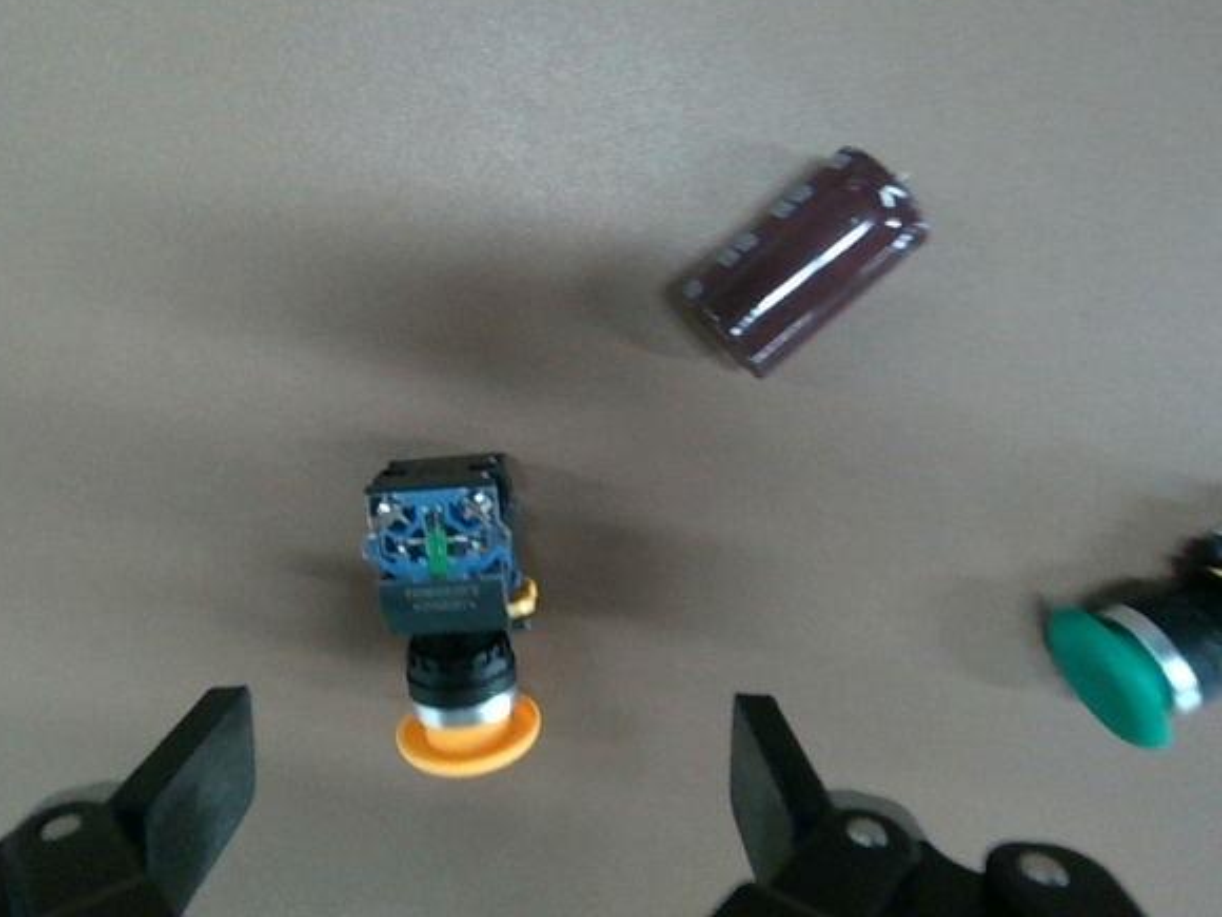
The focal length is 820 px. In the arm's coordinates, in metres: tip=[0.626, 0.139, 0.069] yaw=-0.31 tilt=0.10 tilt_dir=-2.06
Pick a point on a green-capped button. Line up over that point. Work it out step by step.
Green-capped button: at (1128, 669)
Spot straight below the gripper: (511, 615)
Offset right in the picture ~ 0.159 m
Offset up in the picture ~ -0.016 m
Picture right, in the arm's axes = (cos(yaw), sin(yaw)) = (cos(-0.31), sin(-0.31)) = (0.952, -0.305)
Picture up, in the arm's axes = (-sin(yaw), cos(yaw)) = (0.305, 0.952)
Move = offset right * picture right + offset up * picture up = 0.159 * (0.952, -0.305) + (-0.016) * (0.305, 0.952) = (0.146, -0.064) m
Target = tip + move = (0.626, 0.139) + (0.146, -0.064) = (0.772, 0.075) m
Distance to move = sqrt(0.146**2 + (-0.064)**2) = 0.159 m
Lined up before moving (within 0.02 m)? 0.159 >= 0.02, so no
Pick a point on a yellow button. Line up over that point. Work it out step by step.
Yellow button: at (445, 610)
Spot straight below the gripper: (511, 615)
Offset right in the picture ~ -0.016 m
Offset up in the picture ~ 0.002 m
Picture right, in the arm's axes = (cos(yaw), sin(yaw)) = (cos(-0.31), sin(-0.31)) = (0.952, -0.305)
Picture up, in the arm's axes = (-sin(yaw), cos(yaw)) = (0.305, 0.952)
Move = offset right * picture right + offset up * picture up = -0.016 * (0.952, -0.305) + 0.002 * (0.305, 0.952) = (-0.015, 0.007) m
Target = tip + move = (0.626, 0.139) + (-0.015, 0.007) = (0.611, 0.146) m
Distance to move = sqrt((-0.015)**2 + 0.007**2) = 0.017 m
Lined up before moving (within 0.02 m)? 0.017 < 0.02, so yes
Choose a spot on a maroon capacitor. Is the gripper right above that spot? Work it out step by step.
Maroon capacitor: at (803, 264)
Spot straight below the gripper: (511, 615)
Offset right in the picture ~ 0.068 m
Offset up in the picture ~ 0.086 m
Picture right, in the arm's axes = (cos(yaw), sin(yaw)) = (cos(-0.31), sin(-0.31)) = (0.952, -0.305)
Picture up, in the arm's axes = (-sin(yaw), cos(yaw)) = (0.305, 0.952)
Move = offset right * picture right + offset up * picture up = 0.068 * (0.952, -0.305) + 0.086 * (0.305, 0.952) = (0.091, 0.061) m
Target = tip + move = (0.626, 0.139) + (0.091, 0.061) = (0.717, 0.200) m
Distance to move = sqrt(0.091**2 + 0.061**2) = 0.110 m
Lined up (within 0.02 m)? 0.110 >= 0.02, so no
